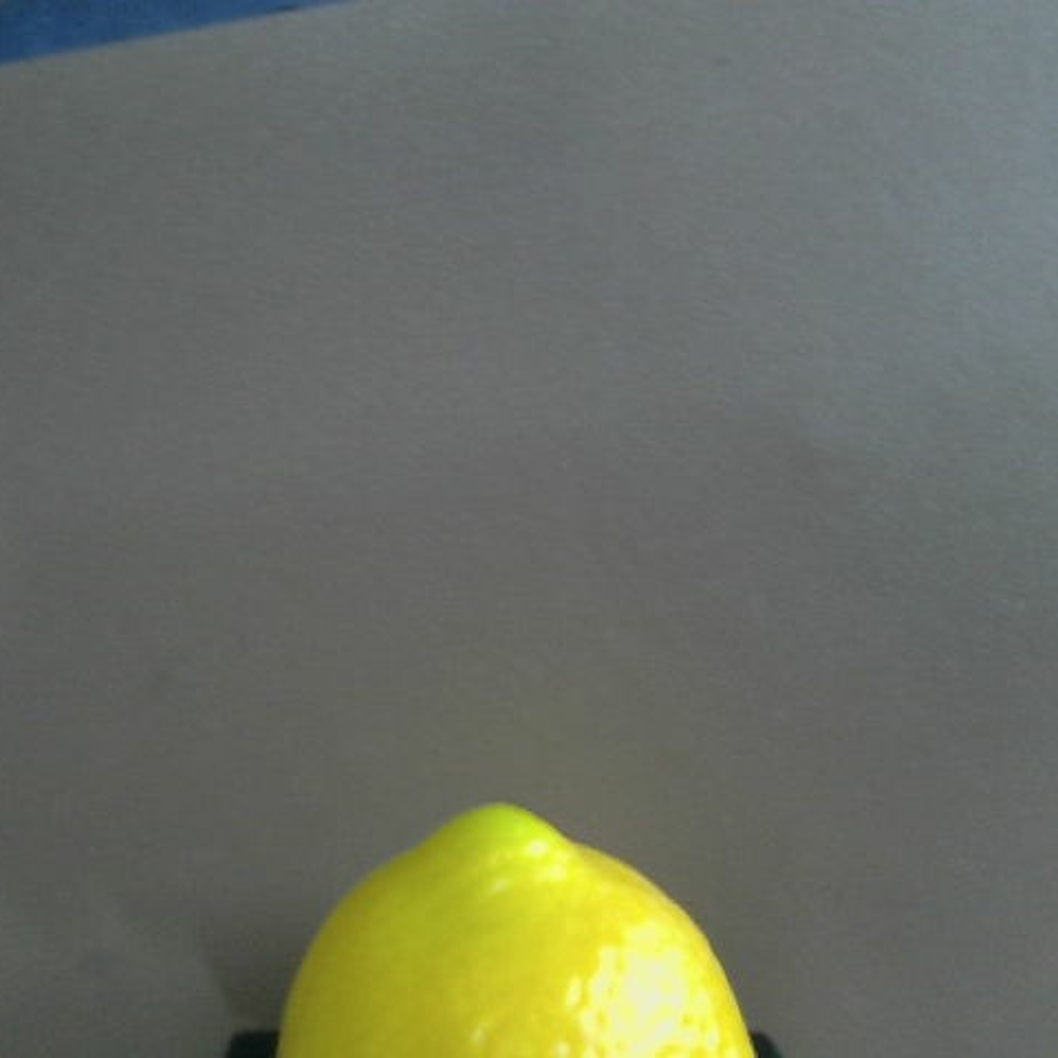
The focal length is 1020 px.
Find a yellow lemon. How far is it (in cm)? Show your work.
Position in the image: (499, 942)
Edge pixels: (320, 931), (699, 931)
Span in the image = 699 - 320 = 379 px
Real span ~ 4.9 cm
Depth = focal length * real span / span in the image = 1020 * 4.9 / 379 = 13.2 cm
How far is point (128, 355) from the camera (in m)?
0.176
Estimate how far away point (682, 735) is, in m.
0.175
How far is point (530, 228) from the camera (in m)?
0.173
